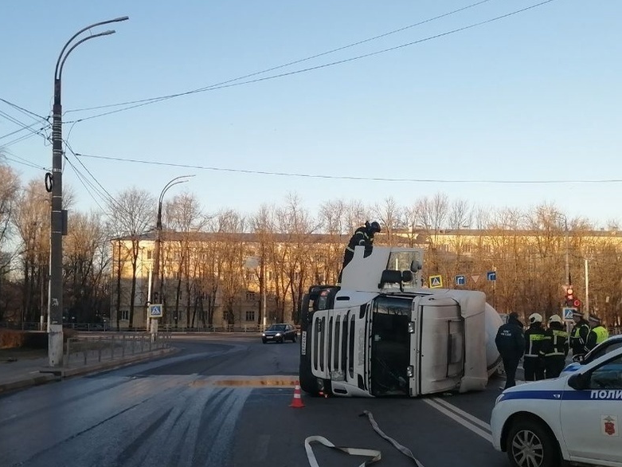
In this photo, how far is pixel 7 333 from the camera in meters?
43.2

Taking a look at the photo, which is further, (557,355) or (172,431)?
(557,355)

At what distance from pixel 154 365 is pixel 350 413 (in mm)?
18426

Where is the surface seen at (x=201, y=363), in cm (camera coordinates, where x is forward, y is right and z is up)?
(3113, -448, -529)

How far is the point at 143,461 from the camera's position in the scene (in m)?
9.28

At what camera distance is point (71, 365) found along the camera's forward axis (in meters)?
27.0

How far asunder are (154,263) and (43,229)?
22230 millimetres

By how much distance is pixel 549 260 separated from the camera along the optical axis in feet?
215

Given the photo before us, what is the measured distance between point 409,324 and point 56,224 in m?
14.2

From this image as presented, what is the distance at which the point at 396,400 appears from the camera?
51.2 ft

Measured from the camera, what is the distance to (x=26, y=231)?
6513 centimetres

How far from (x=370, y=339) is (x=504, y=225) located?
57.7m

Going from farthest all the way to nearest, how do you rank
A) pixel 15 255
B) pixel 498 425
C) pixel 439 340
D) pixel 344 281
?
pixel 15 255 → pixel 344 281 → pixel 439 340 → pixel 498 425

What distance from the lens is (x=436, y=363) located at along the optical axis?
1560 cm

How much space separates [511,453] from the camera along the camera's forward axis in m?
8.32

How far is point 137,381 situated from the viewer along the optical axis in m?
21.8

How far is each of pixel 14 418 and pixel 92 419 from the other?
1526 millimetres

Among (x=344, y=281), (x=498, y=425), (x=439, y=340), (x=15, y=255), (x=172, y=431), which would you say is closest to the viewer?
(x=498, y=425)

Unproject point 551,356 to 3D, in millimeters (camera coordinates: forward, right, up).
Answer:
(15671, 5000, -2560)

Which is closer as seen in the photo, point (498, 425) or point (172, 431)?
point (498, 425)

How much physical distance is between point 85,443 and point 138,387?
8987mm

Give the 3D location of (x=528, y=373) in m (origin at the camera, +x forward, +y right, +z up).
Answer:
(16.89, 4.87, -3.13)

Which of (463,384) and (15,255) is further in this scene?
(15,255)
